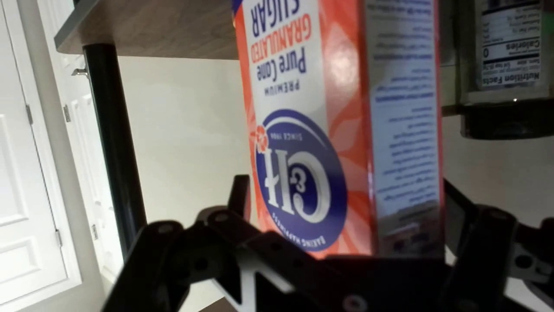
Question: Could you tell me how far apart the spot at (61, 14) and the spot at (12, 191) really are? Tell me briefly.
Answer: Just about 3.4 ft.

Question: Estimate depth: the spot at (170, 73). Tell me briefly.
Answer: About 3.2 ft.

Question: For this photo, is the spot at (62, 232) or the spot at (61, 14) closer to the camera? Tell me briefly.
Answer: The spot at (61, 14) is closer to the camera.

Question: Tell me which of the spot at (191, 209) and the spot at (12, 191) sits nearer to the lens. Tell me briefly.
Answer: The spot at (191, 209).

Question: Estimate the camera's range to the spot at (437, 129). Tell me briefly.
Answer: About 0.4 ft from the camera.

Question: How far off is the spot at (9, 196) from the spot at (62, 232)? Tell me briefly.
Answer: approx 1.1 ft

